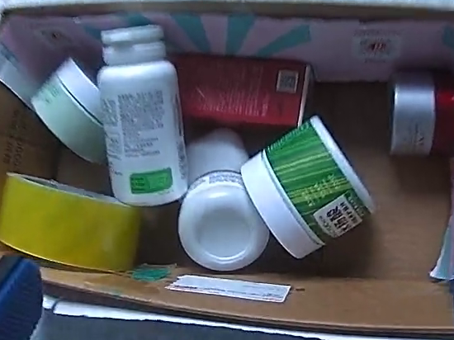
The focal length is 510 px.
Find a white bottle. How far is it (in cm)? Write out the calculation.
Position in the image: (139, 82)
Edge pixels: (130, 27), (153, 205)
Size in pixels = √((153 - 130)² + (205 - 27)²) = 179 px
Physical size ≈ 10.6 cm
Distance from the camera = focal length · physical size / size in pixels = 510 · 10.6 / 179 = 30.2 cm
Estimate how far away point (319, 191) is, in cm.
26.4
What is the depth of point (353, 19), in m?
0.263
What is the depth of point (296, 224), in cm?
26.9
